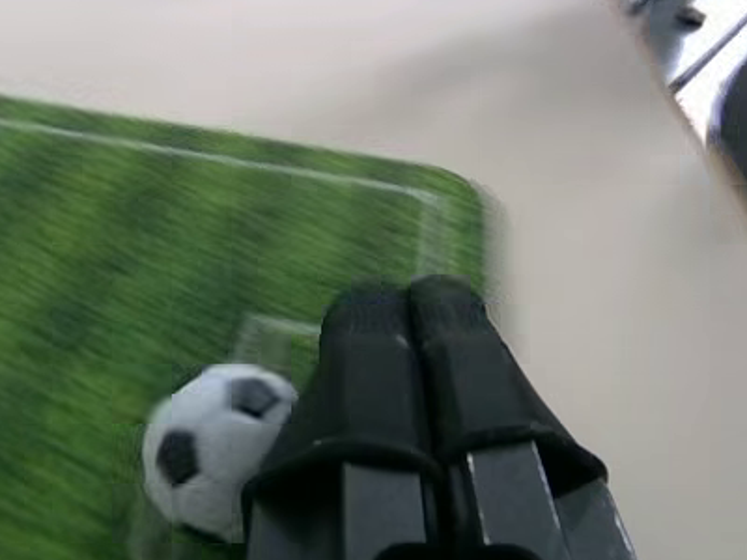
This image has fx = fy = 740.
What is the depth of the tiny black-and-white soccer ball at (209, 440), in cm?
10.1
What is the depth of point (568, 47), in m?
0.26
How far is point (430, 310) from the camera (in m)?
0.09
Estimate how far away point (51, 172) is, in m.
0.17
